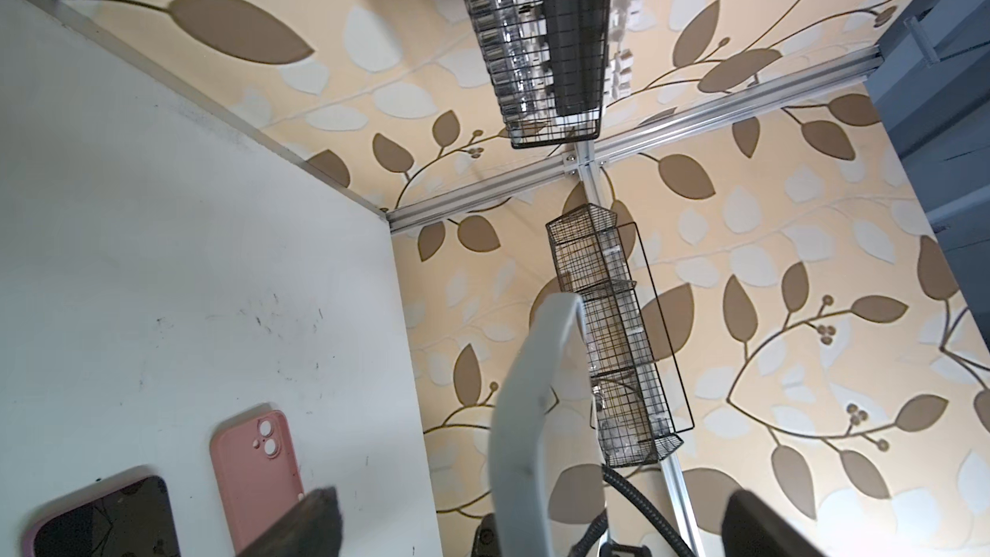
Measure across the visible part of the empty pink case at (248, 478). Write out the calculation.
True size ≈ 7.7 cm
Endpoints: (217, 486), (298, 466)
Size in pixels = √((298 - 217)² + (486 - 466)²) = 83 px
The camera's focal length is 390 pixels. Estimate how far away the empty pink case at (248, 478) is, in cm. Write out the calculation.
Distance from the camera = focal length · true size / size in pixels = 390 · 7.7 / 83 = 36.2 cm
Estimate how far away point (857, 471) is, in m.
0.629
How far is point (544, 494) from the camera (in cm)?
7.1
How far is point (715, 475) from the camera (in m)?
0.663
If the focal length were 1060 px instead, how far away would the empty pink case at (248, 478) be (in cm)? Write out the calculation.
Distance from the camera = focal length · true size / size in pixels = 1060 · 7.7 / 83 = 98.3 cm
